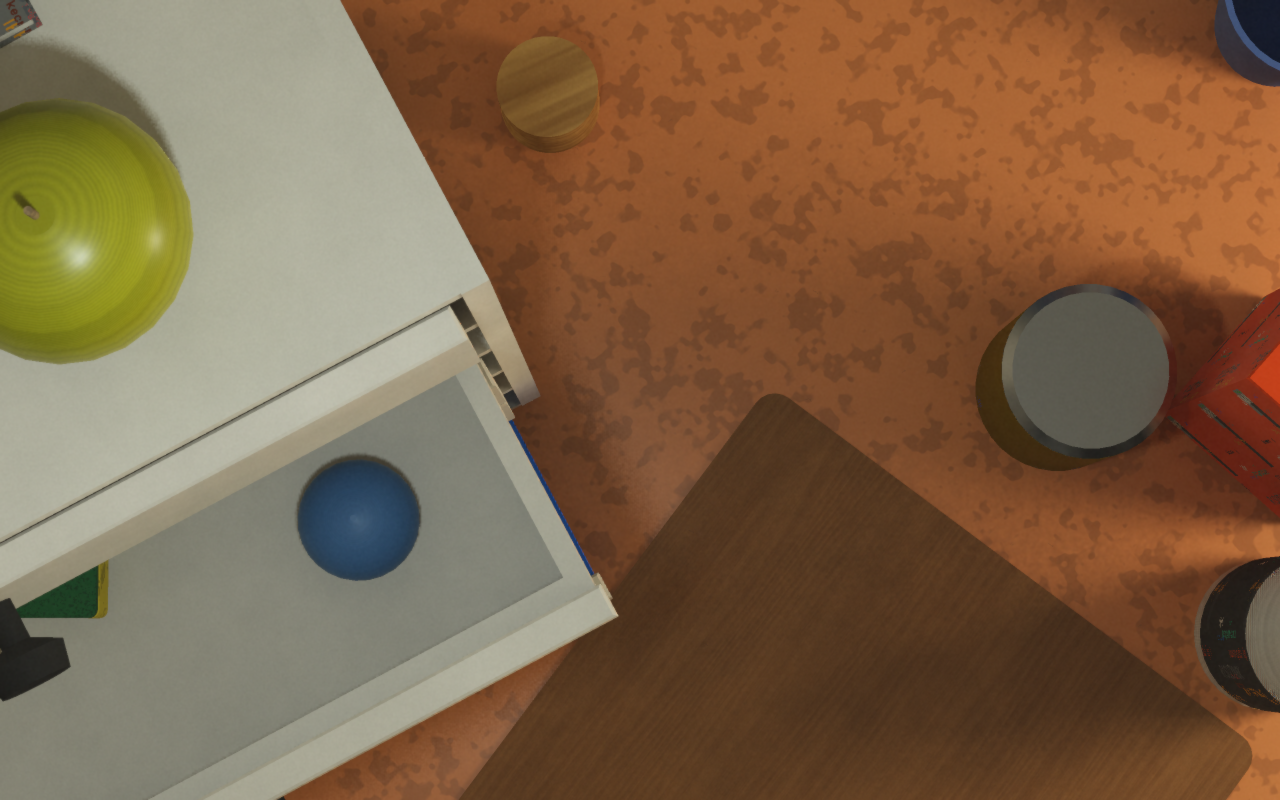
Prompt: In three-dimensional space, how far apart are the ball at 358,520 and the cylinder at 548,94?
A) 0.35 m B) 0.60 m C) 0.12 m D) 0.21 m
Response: A

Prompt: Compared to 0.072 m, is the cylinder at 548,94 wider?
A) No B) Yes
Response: A

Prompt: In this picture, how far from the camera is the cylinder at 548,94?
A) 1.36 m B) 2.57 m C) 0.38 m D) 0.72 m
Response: A

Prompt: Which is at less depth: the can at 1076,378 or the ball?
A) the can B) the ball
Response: B

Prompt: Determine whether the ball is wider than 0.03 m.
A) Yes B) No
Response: A

